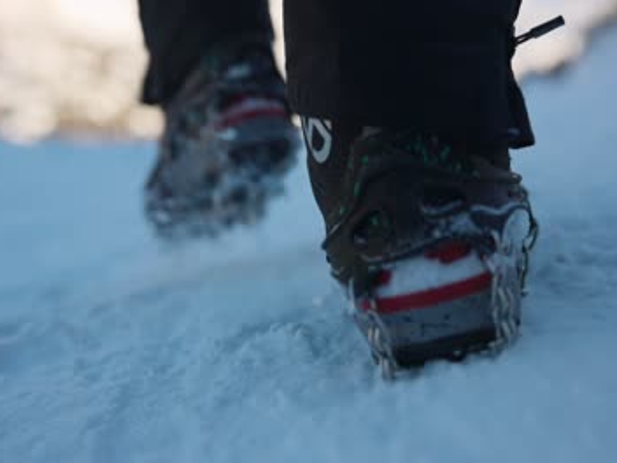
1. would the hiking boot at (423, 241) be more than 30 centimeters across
No.
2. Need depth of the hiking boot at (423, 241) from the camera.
55.0 centimeters.
